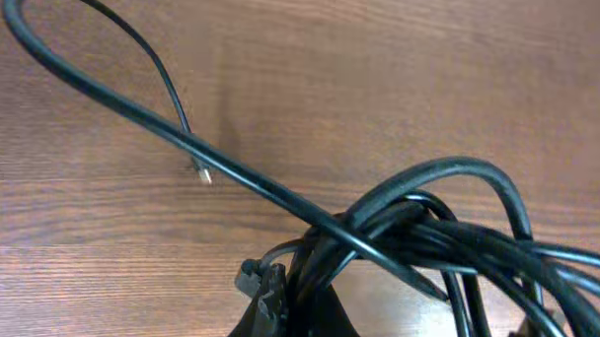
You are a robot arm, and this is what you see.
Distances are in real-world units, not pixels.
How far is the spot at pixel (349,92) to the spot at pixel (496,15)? Around 17.4 centimeters.
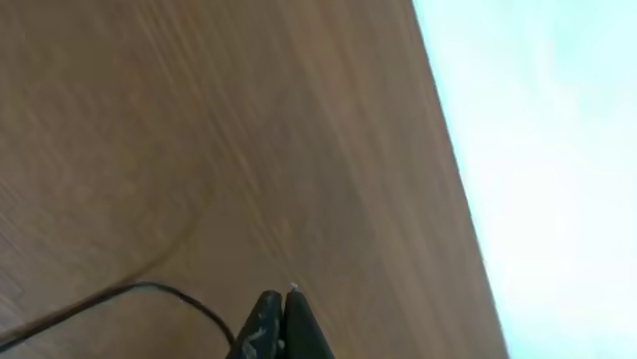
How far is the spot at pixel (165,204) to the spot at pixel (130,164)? Around 3.4 centimeters.
